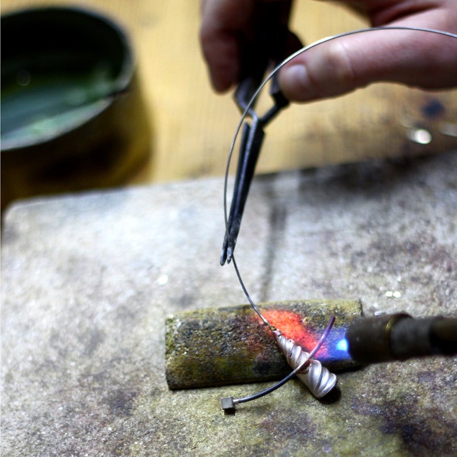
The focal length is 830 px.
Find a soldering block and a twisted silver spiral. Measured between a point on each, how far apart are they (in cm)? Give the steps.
Soldering block: at (251, 341), depth ≈ 42.0 cm
Twisted silver spiral: at (311, 371), depth ≈ 40.4 cm
Gap across the image ≈ 3.1 cm
Depth gap = 42.0 − 40.4 = 1.6 cm
Distance = √(gap across the image² + depth gap²) = √(3.1² + 1.6²) = 3.5 cm
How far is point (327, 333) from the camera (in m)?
0.42
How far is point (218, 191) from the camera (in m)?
0.53
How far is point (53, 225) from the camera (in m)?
0.53
